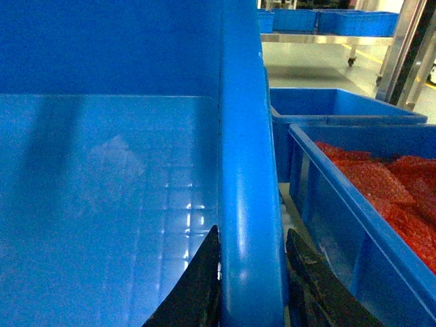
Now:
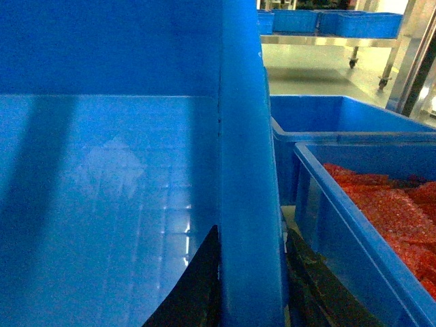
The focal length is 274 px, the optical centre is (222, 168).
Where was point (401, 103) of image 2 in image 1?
[389, 94]
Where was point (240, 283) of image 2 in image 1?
moved
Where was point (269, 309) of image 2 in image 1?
on the gripper
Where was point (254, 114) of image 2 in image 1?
moved
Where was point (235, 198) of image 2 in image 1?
moved
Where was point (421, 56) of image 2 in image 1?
[406, 50]
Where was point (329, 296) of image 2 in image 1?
on the gripper
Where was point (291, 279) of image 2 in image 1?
on the gripper
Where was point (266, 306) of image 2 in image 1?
on the gripper
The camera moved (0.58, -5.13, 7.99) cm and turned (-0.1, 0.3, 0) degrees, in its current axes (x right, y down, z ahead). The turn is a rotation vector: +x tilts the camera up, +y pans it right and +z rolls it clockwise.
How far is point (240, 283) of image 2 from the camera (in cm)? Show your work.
Same point in image 1: it moved, so can't triangulate
Depth by eye ≈ 7.0 cm
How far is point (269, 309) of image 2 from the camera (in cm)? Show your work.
Same point in image 1: it moves with the camera, so can't triangulate
Depth by eye ≈ 6.8 cm
